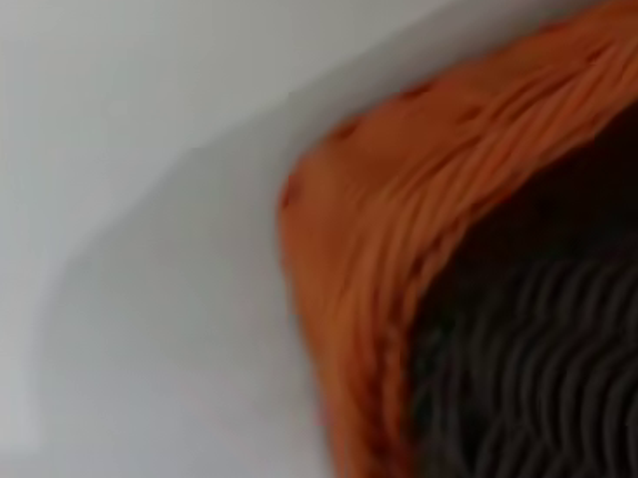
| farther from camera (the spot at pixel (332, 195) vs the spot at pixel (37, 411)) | the spot at pixel (37, 411) |
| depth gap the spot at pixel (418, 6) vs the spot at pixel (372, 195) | 6 cm |
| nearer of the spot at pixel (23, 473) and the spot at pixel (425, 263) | the spot at pixel (425, 263) |
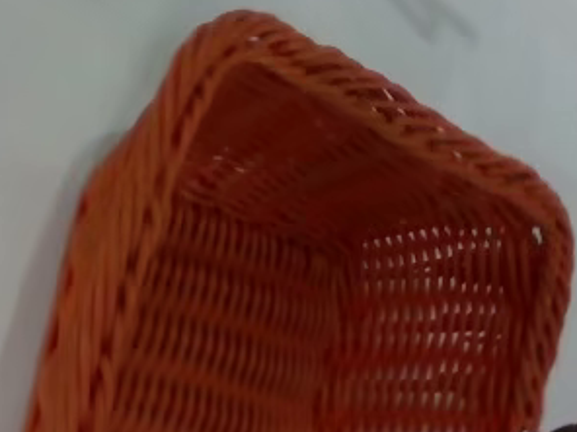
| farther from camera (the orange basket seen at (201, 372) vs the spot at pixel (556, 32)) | the spot at pixel (556, 32) |
